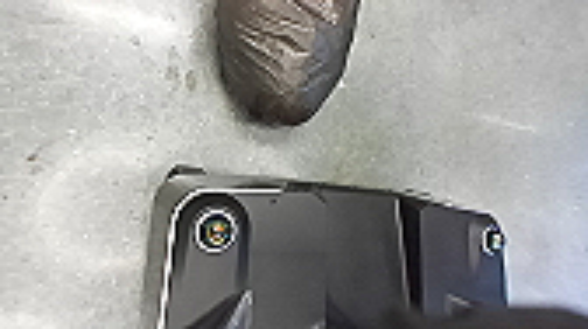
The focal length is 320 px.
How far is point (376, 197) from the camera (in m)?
0.606
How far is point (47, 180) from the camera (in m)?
0.597
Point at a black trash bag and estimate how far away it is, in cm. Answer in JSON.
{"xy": [285, 36], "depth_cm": 54.1}
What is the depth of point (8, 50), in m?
0.555
